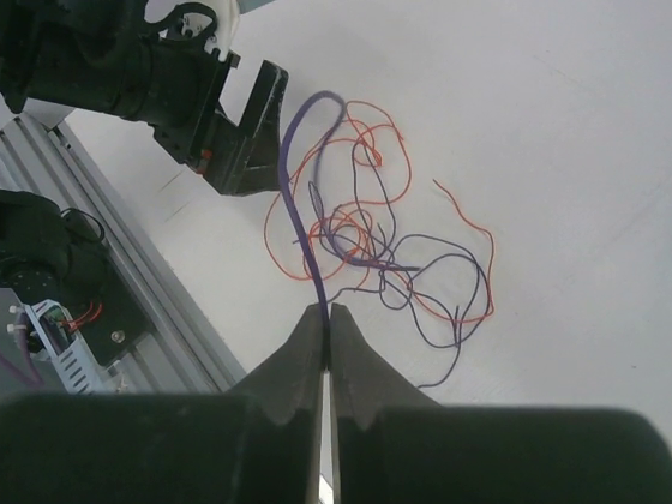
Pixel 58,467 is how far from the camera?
3.0 centimetres.
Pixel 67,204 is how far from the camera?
58.3 centimetres.
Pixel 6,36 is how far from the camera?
24.1 centimetres.
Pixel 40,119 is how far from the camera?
66.9 centimetres.
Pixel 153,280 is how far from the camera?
51.6 centimetres.
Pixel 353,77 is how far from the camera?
55.5 centimetres.
